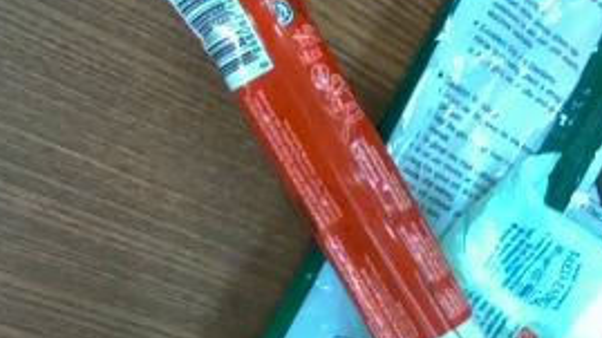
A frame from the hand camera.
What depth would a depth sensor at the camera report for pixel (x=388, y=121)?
8.2 in

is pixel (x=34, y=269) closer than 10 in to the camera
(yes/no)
yes

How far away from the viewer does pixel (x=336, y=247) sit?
7.6 in

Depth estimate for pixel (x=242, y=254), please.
8.4 in

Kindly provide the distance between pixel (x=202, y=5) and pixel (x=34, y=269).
3.2 in

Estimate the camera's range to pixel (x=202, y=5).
7.4 in

